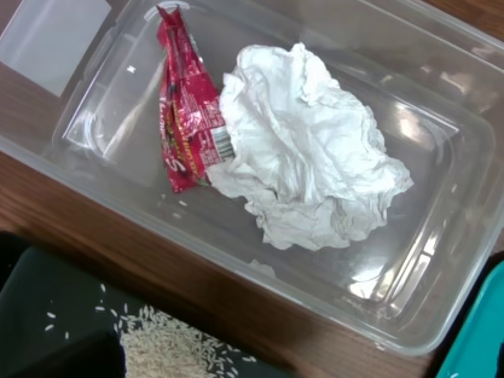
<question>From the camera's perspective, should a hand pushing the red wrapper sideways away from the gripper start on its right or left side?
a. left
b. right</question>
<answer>b.</answer>
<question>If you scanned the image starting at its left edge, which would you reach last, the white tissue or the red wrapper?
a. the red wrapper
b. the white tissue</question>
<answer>b.</answer>
